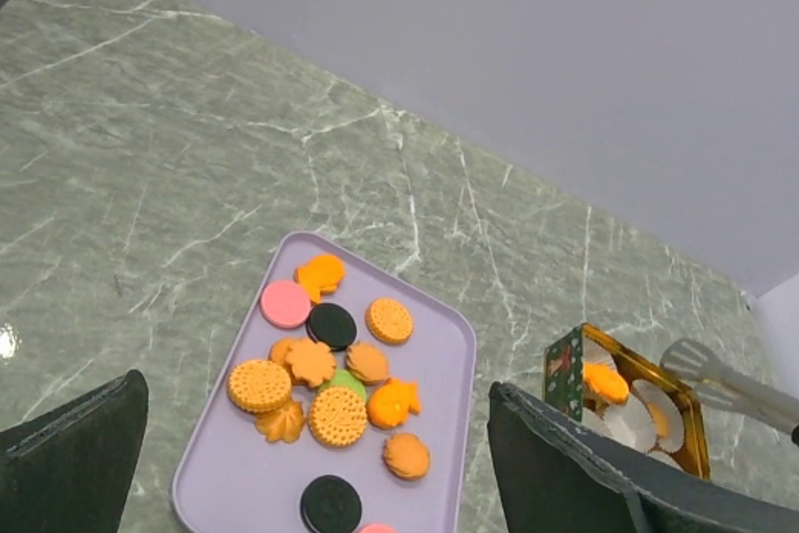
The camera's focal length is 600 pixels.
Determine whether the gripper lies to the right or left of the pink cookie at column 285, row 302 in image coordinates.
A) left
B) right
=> B)
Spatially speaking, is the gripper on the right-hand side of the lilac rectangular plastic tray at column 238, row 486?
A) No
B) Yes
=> B)
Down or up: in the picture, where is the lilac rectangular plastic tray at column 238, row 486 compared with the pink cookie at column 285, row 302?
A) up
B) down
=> B)
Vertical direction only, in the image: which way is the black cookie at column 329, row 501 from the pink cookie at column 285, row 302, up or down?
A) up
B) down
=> B)
